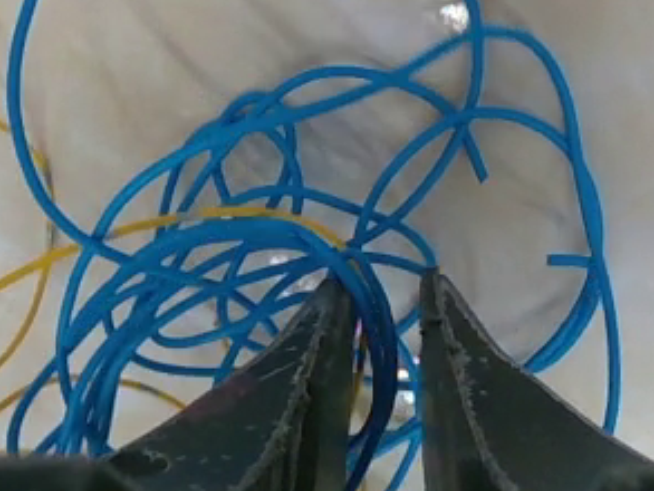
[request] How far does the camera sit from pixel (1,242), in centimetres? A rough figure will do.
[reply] 20 centimetres
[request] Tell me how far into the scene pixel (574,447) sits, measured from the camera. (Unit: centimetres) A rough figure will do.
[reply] 8 centimetres
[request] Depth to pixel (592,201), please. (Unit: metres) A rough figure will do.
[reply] 0.15 metres
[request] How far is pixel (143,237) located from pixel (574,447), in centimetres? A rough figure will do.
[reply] 12 centimetres
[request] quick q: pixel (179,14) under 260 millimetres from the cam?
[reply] yes
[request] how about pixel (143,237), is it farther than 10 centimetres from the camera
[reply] yes
